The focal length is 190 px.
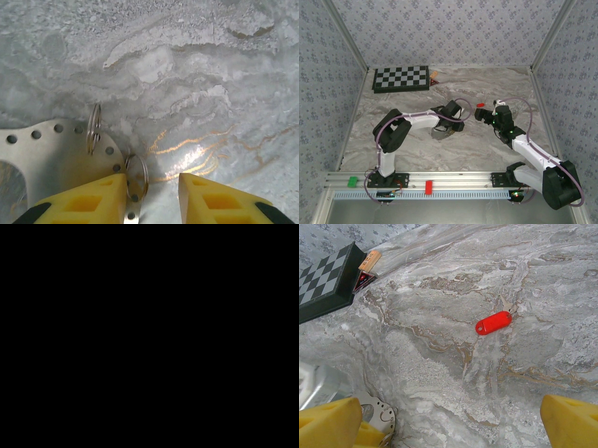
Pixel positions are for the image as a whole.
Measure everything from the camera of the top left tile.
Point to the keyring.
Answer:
[145, 171]

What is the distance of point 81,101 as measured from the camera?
0.309 feet

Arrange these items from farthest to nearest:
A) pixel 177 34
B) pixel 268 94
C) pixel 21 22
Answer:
pixel 268 94 → pixel 177 34 → pixel 21 22

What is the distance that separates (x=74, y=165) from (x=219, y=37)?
0.110 metres

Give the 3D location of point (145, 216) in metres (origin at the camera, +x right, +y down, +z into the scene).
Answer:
(-0.002, 0.059, 0.107)

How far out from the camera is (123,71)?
0.100 meters

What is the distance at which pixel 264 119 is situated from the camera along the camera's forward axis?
131 millimetres

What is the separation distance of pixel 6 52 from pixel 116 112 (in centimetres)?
5.5

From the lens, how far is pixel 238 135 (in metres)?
0.125

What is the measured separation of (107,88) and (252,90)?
95 millimetres

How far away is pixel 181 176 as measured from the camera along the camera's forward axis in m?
0.087

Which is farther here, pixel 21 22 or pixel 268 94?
pixel 268 94

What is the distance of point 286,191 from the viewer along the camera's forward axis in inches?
5.51

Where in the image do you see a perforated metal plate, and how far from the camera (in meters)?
[54,161], 0.090 meters

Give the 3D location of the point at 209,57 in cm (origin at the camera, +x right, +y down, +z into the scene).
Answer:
(3.7, -3.3, 11.6)

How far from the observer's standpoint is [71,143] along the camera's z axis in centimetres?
9.2

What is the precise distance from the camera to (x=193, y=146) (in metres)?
0.115

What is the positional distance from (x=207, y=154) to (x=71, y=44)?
0.320 ft

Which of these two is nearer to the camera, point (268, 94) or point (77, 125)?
point (77, 125)
